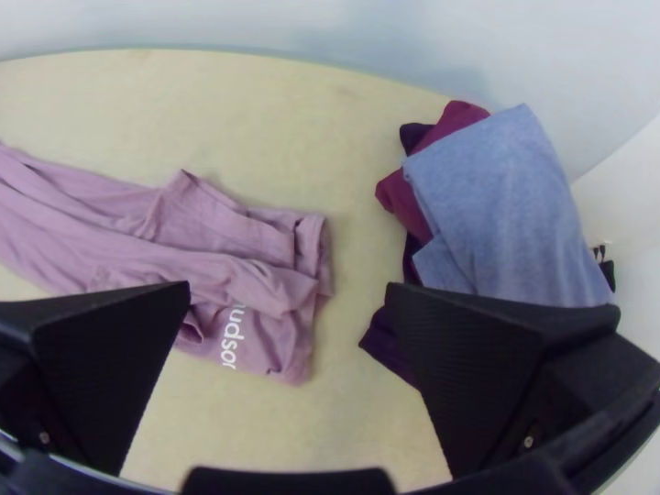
From this vantage point, how far off is the t-shirt at 71,221?
[A] 0.123 m [B] 0.256 m
Answer:
[B] 0.256 m
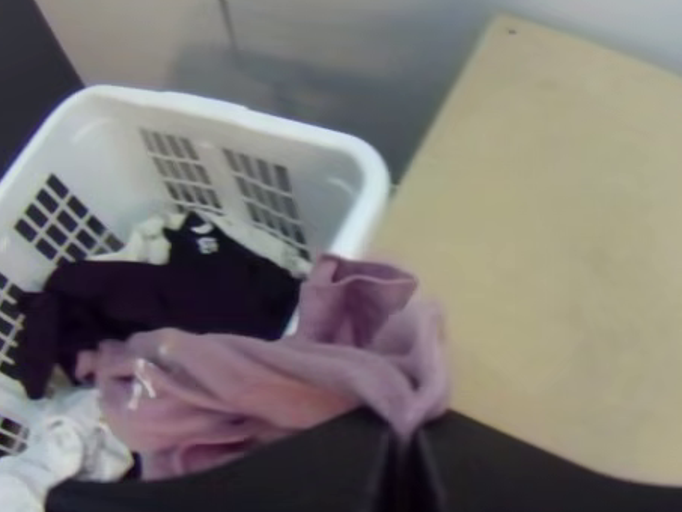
From this vantage point, how far off is the bare table at 676,247?
[A] 0.156 m [B] 0.342 m [C] 0.032 m [D] 0.071 m
Answer:
[B] 0.342 m
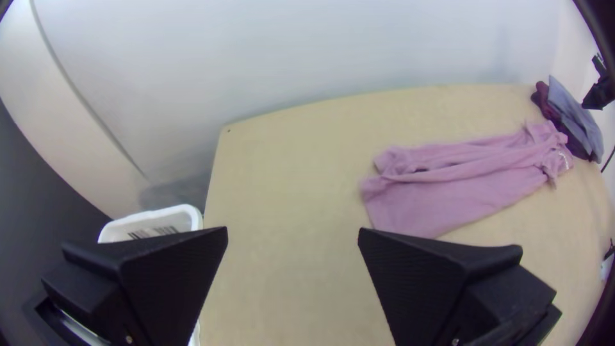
From this vantage point, how far off is the white basket at 192,218?
[A] 0.385 m [B] 0.777 m
Answer:
[A] 0.385 m
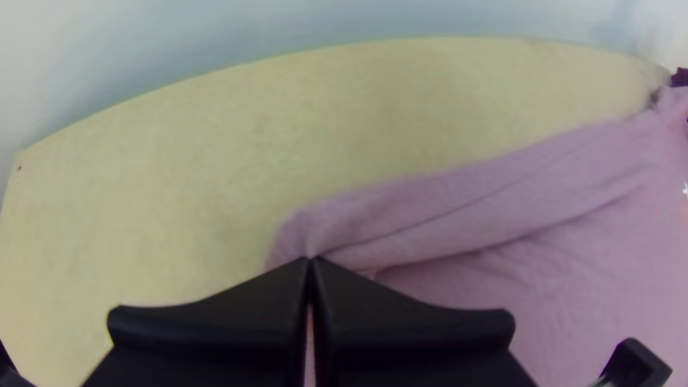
From this vantage point, how far off is the shirt at 467,209?
[A] 0.069 m [B] 0.148 m [C] 0.319 m
Answer:
[B] 0.148 m
